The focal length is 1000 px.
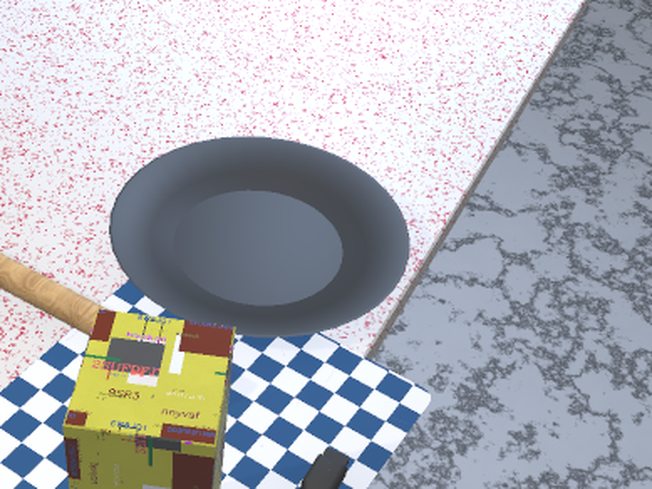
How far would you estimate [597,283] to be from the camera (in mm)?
2169

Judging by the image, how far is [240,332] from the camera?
73.0 cm

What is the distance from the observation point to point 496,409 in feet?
6.15

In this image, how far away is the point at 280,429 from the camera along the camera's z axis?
69.9 cm
